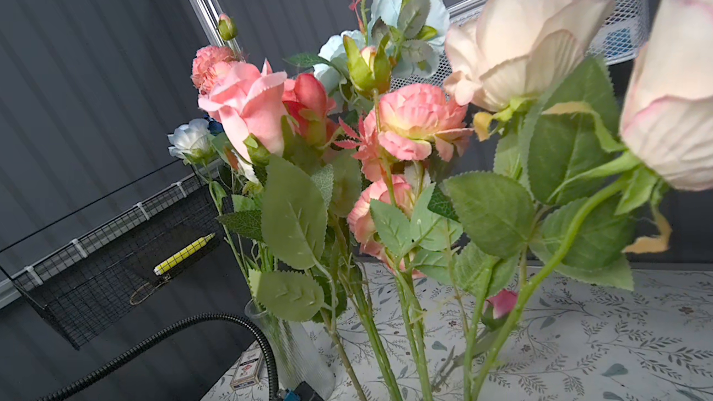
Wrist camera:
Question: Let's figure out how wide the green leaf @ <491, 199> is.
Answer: 3.4 centimetres.

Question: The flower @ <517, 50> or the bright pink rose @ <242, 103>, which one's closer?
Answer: The flower.

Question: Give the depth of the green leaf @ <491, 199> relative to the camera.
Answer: 16.9 centimetres.

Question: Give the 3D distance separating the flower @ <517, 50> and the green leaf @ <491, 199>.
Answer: 7.0 centimetres.

